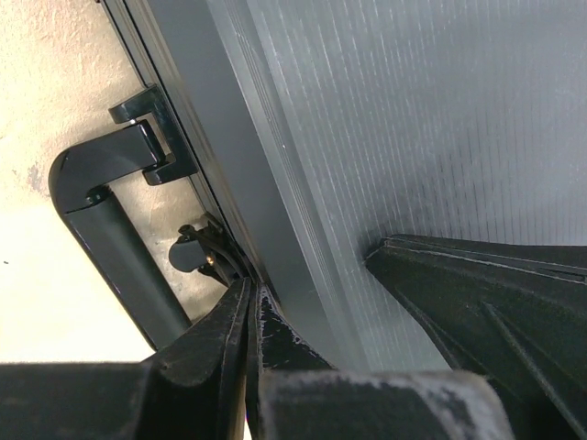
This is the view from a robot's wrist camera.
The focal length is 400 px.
Question: What's the camera's distance to the spot at (398,111)?
Answer: 0.129 meters

Question: camera to the spot at (361,173) distance pls
Answer: 0.130 meters

Question: Is the spot at (282,151) more than 0.07 meters from where the picture was taken?
Answer: Yep

Question: From where this photo was taken, how far away is the spot at (77,48)?
Answer: 0.163 meters

